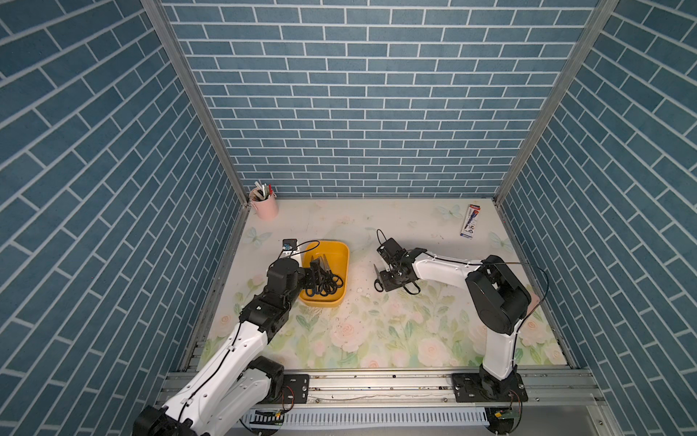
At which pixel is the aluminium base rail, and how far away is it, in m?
(375, 389), 0.766 m
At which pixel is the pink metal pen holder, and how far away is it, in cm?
(269, 209), 110.2 cm
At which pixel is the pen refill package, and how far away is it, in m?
(468, 230), 1.104 m
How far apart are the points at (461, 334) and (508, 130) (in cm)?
75.8
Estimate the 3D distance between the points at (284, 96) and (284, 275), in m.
0.637
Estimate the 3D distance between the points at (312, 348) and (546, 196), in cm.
95.9
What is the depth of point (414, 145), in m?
1.052
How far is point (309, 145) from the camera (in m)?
1.054
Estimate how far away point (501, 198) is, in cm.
124.9
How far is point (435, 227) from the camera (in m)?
1.138
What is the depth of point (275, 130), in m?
1.006
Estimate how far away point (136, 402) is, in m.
0.664
